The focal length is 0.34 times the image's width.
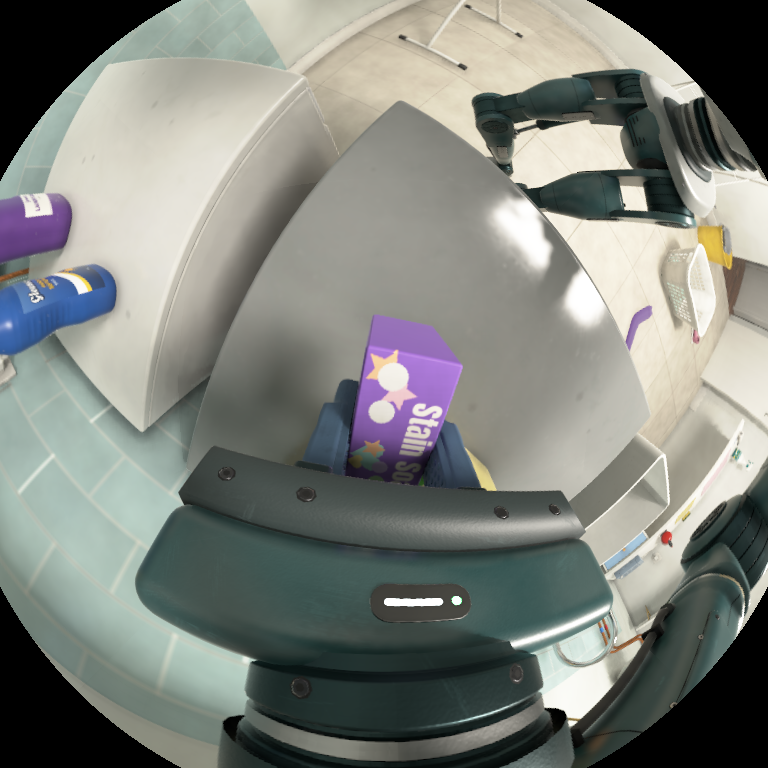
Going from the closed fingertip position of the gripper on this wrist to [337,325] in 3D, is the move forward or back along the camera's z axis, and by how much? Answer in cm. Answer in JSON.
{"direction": "forward", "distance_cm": 8.7}

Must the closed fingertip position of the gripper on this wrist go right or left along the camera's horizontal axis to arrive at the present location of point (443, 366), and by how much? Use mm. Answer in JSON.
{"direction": "right", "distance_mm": 19}

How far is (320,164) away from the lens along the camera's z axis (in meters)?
0.319

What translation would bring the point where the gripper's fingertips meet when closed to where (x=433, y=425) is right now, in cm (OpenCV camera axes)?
(1.7, 0.6, -5.2)

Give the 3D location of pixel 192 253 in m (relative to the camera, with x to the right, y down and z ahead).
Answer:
(-0.221, -0.151, 0.219)

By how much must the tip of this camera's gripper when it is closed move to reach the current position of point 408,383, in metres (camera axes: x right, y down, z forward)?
(0.007, -0.010, -0.060)

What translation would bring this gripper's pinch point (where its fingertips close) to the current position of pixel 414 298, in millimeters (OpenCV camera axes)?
(26, -88, 77)

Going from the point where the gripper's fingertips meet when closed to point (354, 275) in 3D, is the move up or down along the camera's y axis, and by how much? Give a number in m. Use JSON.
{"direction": "up", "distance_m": 0.107}

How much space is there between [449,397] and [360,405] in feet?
0.108

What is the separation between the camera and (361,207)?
7.59 inches

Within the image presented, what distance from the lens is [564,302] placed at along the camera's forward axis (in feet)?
0.740

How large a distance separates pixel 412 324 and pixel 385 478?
0.256 ft

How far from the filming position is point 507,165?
0.666 meters

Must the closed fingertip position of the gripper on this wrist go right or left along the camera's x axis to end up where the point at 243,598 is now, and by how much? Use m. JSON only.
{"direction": "left", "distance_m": 0.025}

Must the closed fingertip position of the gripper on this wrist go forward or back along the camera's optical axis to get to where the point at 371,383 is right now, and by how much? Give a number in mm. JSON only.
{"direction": "back", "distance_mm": 60}

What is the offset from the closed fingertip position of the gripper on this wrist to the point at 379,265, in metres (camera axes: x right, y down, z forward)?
(-0.006, -0.115, 0.064)

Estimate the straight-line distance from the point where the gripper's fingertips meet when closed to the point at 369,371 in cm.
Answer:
6.4

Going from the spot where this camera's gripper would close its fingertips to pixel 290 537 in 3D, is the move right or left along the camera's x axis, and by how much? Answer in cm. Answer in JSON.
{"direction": "left", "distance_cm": 2.1}

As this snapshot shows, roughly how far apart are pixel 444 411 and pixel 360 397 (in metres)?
0.032

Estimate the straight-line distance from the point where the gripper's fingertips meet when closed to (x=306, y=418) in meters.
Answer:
0.161
